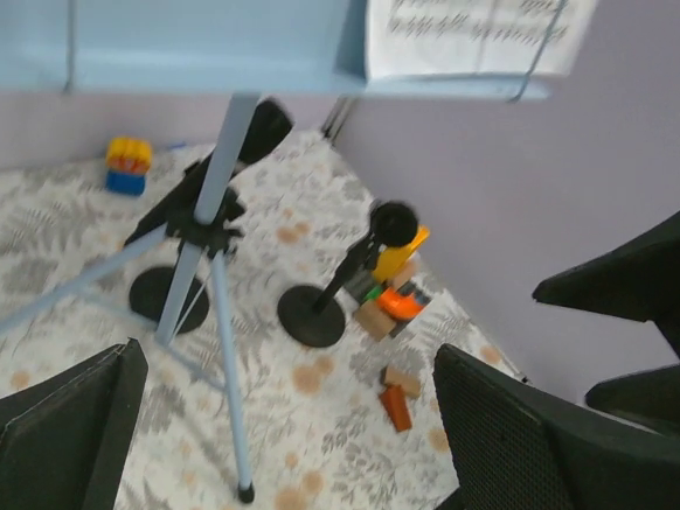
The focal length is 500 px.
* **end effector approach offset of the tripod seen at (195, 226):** 24.6 centimetres
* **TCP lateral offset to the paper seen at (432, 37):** right 8.8 centimetres
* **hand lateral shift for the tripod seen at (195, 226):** left 8.4 centimetres
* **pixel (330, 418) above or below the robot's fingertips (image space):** below
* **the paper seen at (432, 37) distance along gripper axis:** 23.2 centimetres
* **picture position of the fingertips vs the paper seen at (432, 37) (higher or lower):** lower
